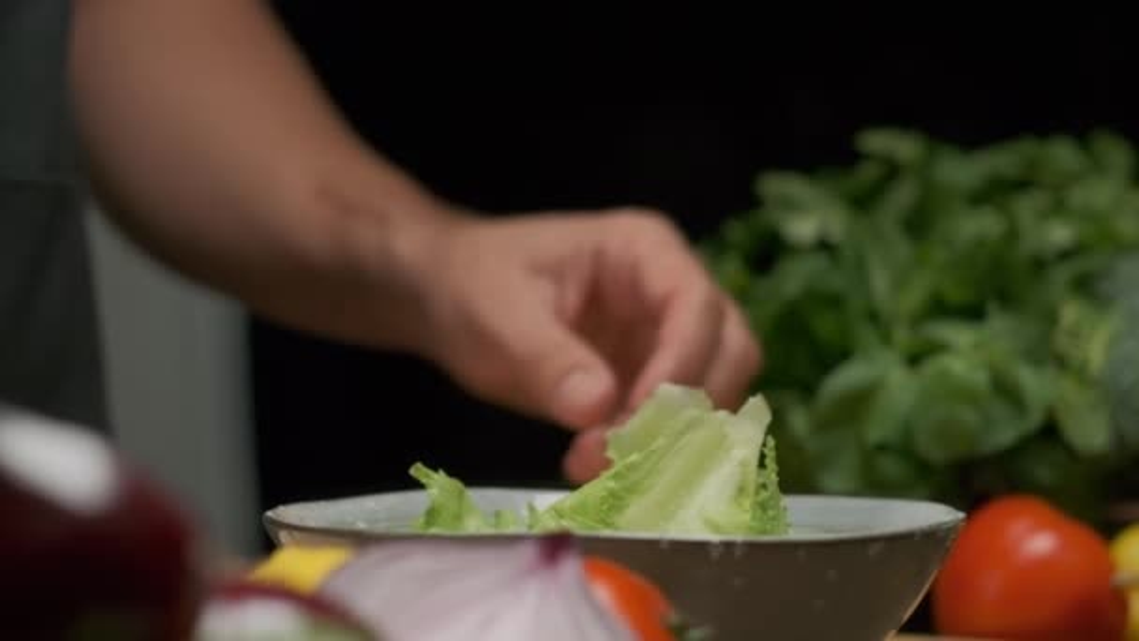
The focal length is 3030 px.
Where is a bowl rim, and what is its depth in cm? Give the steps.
Location: (364, 536)
Edges: (263, 520), (960, 525)
Apparent size = sqrt((960 - 263)^2 + (525 - 520)^2) = 697 px
True size: about 22.0 cm
Depth = focal length * true size / apparent size = 3030 * 22.0 / 697 = 95.6 cm
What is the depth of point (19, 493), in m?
0.625
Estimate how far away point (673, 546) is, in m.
0.893
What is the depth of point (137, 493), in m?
0.630
